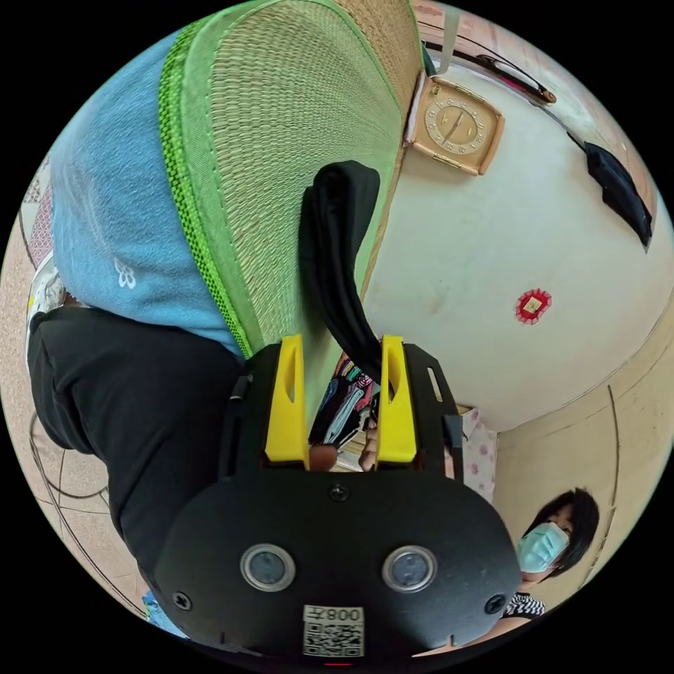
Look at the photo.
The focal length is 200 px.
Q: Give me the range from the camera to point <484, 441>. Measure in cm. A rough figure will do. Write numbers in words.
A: one hundred seventy-three centimetres
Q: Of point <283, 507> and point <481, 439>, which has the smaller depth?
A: point <283, 507>
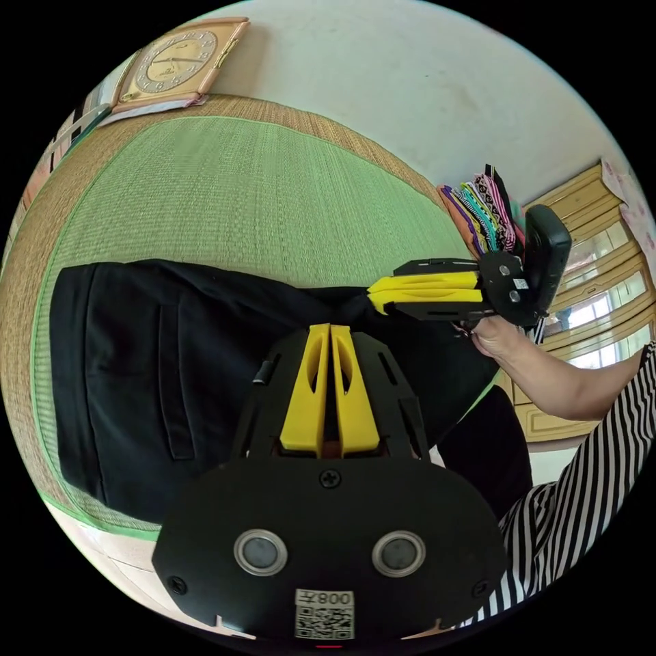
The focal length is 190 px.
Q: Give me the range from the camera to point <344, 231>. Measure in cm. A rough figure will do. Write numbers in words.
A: thirty centimetres
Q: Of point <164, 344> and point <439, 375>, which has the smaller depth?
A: point <164, 344>
